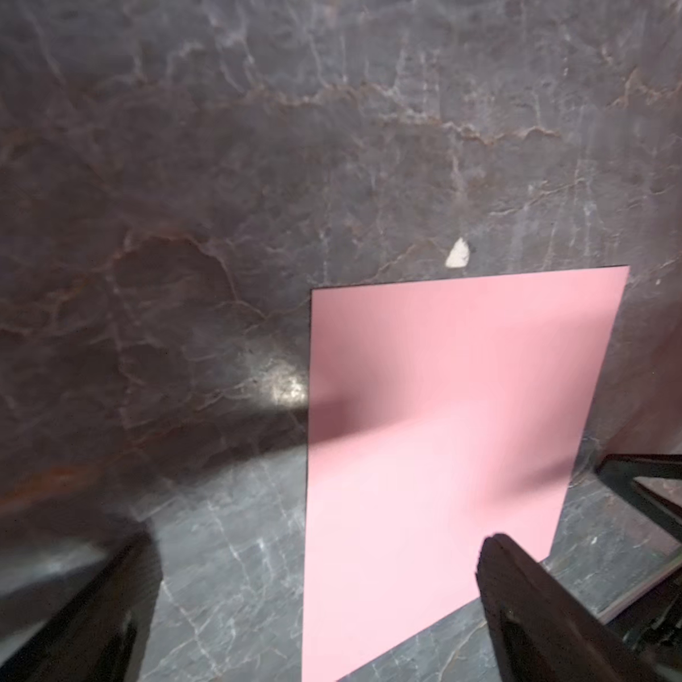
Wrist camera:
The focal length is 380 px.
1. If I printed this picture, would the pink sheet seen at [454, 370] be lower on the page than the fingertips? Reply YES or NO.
NO.
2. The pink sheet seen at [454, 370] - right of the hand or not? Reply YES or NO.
YES
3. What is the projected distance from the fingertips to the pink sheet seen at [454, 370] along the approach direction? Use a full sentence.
The approach-axis offset between the TCP and the pink sheet seen at [454, 370] is 4.7 centimeters.
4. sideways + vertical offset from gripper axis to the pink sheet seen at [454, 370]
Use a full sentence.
To line the gripper up with the pink sheet seen at [454, 370] in its own frame, it should move 4.5 centimeters to the right and 2.1 centimeters up.
